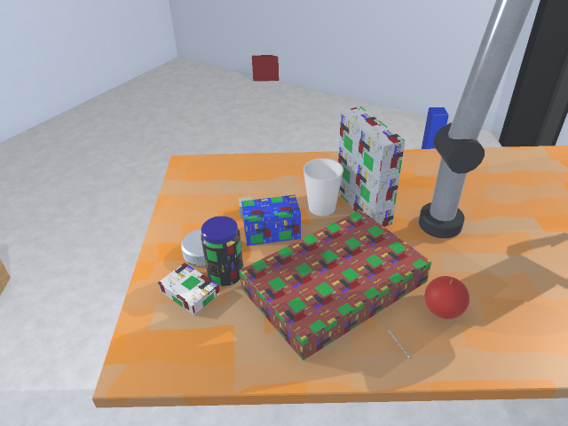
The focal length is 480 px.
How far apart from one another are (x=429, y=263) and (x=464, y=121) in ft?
0.880

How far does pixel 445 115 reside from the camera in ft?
8.326

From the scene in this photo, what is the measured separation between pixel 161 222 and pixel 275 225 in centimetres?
27.5

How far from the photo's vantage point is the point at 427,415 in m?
1.703

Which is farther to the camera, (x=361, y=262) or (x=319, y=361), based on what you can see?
(x=361, y=262)

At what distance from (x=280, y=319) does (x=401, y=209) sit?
0.443 meters

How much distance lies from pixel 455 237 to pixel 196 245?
0.548 meters

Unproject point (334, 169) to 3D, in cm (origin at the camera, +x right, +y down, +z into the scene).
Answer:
(11.3, -9.9, 108.3)

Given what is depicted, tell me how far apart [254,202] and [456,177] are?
0.413m

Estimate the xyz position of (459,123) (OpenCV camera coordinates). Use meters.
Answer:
(0.323, -0.165, 0.885)

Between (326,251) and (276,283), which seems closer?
(276,283)

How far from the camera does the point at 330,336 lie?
0.812m

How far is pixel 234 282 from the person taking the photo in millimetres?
929

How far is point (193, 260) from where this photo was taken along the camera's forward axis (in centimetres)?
96.4

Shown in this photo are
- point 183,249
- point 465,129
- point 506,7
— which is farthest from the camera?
point 183,249

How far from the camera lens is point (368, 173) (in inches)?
39.28

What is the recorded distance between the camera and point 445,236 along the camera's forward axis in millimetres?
1017

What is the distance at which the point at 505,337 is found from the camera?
82.5 cm

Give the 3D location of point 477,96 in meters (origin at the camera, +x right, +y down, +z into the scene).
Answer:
(0.340, -0.205, 0.842)

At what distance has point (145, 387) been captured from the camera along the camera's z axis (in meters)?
0.767

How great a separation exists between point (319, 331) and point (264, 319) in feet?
0.421

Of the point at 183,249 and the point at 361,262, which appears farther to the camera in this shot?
the point at 183,249

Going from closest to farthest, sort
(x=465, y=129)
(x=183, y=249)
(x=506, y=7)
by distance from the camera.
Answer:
(x=506, y=7) < (x=465, y=129) < (x=183, y=249)
